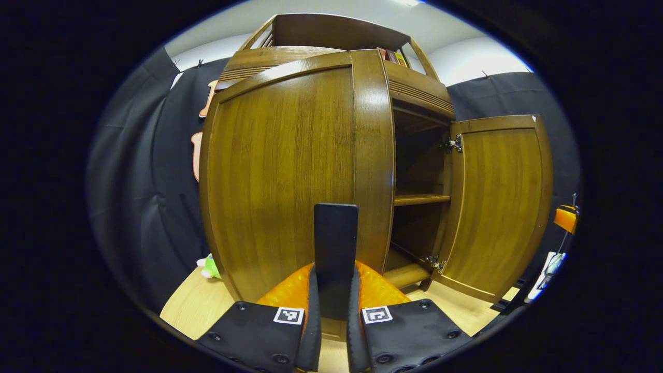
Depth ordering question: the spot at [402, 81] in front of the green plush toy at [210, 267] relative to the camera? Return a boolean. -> True
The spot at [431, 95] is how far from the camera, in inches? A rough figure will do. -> The spot at [431, 95] sits about 4 inches away.
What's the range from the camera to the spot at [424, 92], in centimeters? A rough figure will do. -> I'd estimate 10 centimeters.
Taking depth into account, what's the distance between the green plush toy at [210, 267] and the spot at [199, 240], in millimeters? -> Somewhere around 141 millimeters.
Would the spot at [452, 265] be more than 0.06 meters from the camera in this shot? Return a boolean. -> True
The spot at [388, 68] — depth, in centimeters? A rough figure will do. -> It's 9 centimeters away.
